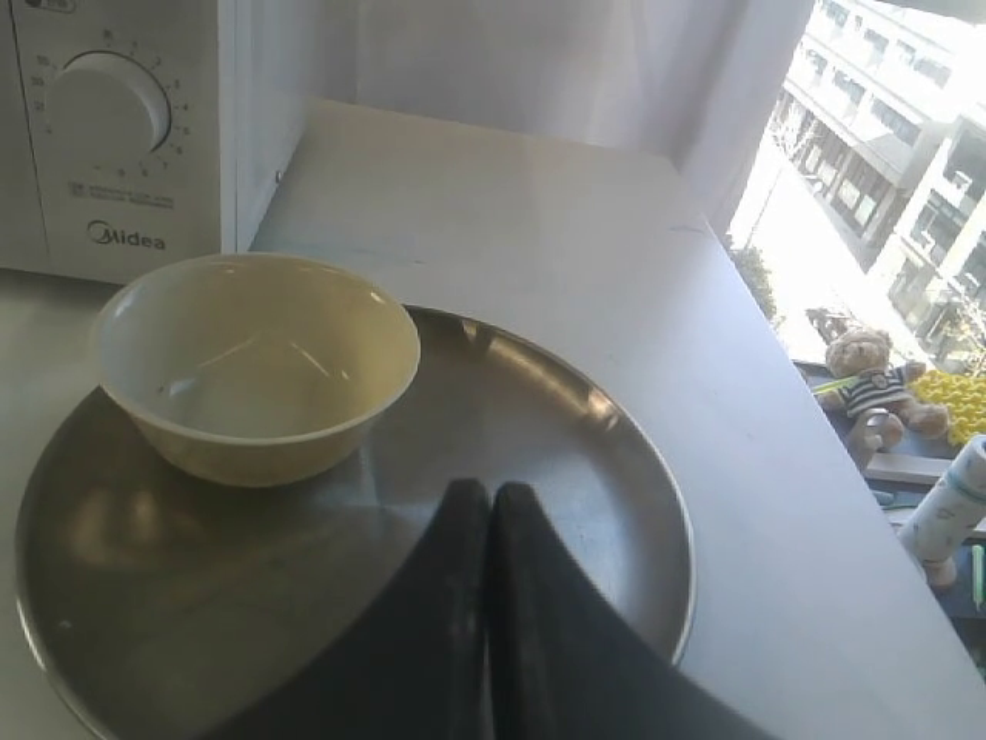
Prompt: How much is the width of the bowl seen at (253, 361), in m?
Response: I'd estimate 0.121 m.

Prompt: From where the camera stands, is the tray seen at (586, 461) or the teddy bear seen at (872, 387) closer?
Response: The tray, it seems.

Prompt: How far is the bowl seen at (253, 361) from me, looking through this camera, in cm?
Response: Roughly 37.5 cm from the viewpoint.

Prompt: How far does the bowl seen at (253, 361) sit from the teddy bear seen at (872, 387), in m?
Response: It's about 1.444 m.

